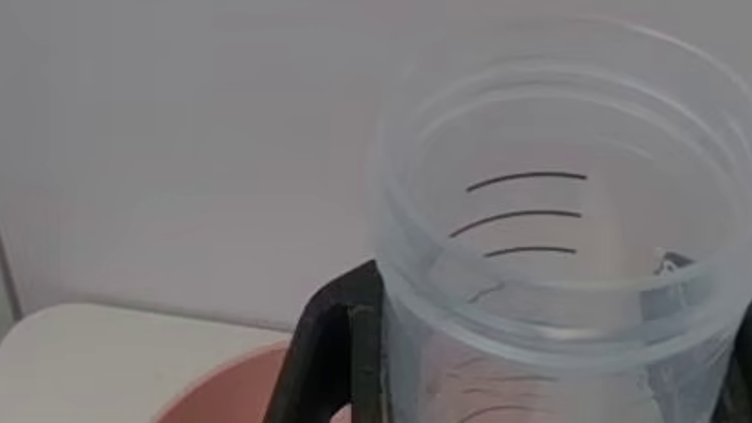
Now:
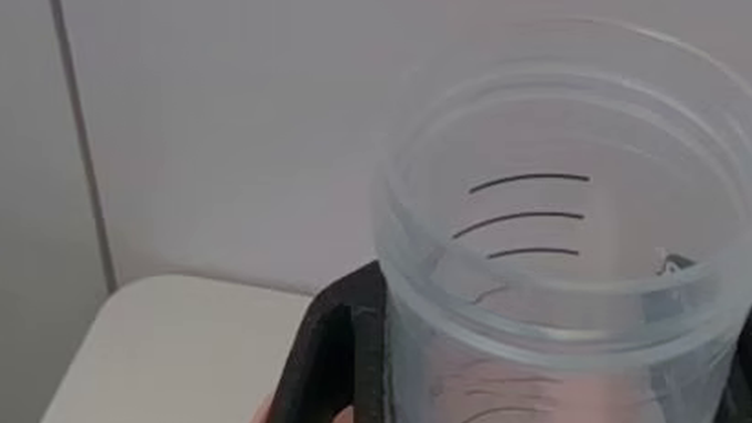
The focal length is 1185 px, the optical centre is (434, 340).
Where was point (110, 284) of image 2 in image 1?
[15, 312]
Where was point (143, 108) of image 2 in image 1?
[35, 136]
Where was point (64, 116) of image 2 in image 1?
out of view
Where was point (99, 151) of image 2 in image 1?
out of view
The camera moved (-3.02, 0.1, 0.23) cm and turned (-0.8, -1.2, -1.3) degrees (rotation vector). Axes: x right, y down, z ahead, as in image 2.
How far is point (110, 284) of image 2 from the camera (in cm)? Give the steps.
Same point in image 1: (15, 312)
Lens distortion: small
Corrected for the turn = (15, 312) rotated by (0.8, 1.2, 1.3) degrees = (43, 287)
Disparity in x = 43 - 110 = -67 px
Pixels from centre = 43 - 434 = -391 px
Depth = (focal length * move right - pixels from centre * move ahead) / disparity = (1185 * (-3.02) - (-391) * 0.23) / (-67) = (-3578.7 - (-89.93)) / (-67) = -3488.77 / (-67) = 52.1 cm
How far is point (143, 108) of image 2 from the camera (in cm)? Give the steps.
Same point in image 1: (35, 136)
Lens distortion: small
Corrected for the turn = (35, 136) rotated by (0.8, 1.2, 1.3) degrees = (66, 112)
Disparity in x = 66 - 143 = -77 px
Pixels from centre = 66 - 434 = -368 px
Depth = (focal length * move right - pixels from centre * move ahead) / disparity = (1185 * (-3.02) - (-368) * 0.23) / (-77) = (-3578.7 - (-84.64)) / (-77) = -3494.06 / (-77) = 45.4 cm
